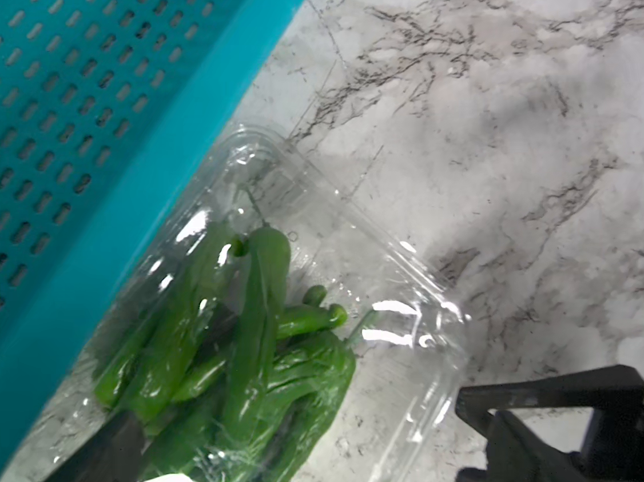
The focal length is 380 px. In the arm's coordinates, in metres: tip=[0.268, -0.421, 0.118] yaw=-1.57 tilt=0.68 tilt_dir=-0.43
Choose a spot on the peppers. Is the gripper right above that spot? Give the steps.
Peppers: pixel (251, 336)
Spot straight below the gripper: (260, 372)
Gap right in the picture ≈ -0.003 m
Gap up in the picture ≈ 0.012 m
Picture right, in the arm's axes = (cos(yaw), sin(yaw)) = (cos(-1.57), sin(-1.57)) = (0.001, -1.000)
Picture up, in the arm's axes = (-sin(yaw), cos(yaw)) = (1.000, 0.001)
Move = gap right × picture right + gap up × picture up = -0.003 × (0.001, -1.000) + 0.012 × (1.000, 0.001) = (0.012, 0.003) m
New position = tip + move = (0.268, -0.421) + (0.012, 0.003) = (0.280, -0.418) m
Length of the move = √(0.012² + 0.003²) = 0.012 m
Lined up (within 0.02 m)? 0.012 < 0.02, so yes
